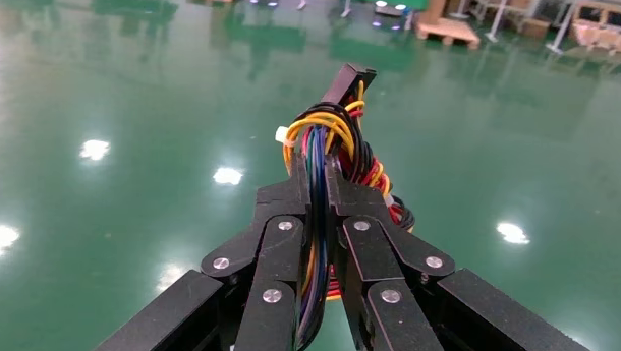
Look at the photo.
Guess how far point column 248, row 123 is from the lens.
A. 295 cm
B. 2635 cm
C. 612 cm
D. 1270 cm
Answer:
A.
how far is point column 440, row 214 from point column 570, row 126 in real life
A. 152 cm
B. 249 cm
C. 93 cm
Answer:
B.
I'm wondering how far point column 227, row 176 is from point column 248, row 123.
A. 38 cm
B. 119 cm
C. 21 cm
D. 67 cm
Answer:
D.
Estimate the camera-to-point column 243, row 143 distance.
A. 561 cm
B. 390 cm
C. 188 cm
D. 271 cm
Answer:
D.
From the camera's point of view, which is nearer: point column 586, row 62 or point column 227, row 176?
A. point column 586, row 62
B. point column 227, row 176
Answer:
B.
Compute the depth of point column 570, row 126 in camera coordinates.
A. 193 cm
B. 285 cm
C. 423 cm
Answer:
C.
